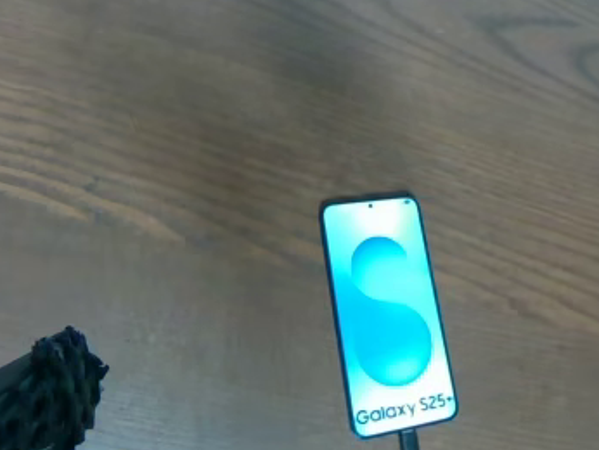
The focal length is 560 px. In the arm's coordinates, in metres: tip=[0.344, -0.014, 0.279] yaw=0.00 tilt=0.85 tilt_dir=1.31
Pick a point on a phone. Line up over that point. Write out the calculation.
Phone: at (399, 385)
Where the gripper would land: (222, 384)
Gap right in the picture ≈ 0.116 m
Gap up in the picture ≈ 0.001 m
Picture right, in the arm's axes = (cos(yaw), sin(yaw)) = (cos(0.00), sin(0.00)) = (1.000, 0.000)
Picture up, in the arm's axes = (-sin(yaw), cos(yaw)) = (0.000, 1.000)
Move = gap right × picture right + gap up × picture up = 0.116 × (1.000, 0.000) + 0.001 × (0.000, 1.000) = (0.116, 0.001) m
New position = tip + move = (0.344, -0.014) + (0.116, 0.001) = (0.460, -0.013) m
Distance to move = √(0.116² + 0.001²) = 0.116 m
Lined up already (within 0.02 m)? 0.116 ≥ 0.02, so no
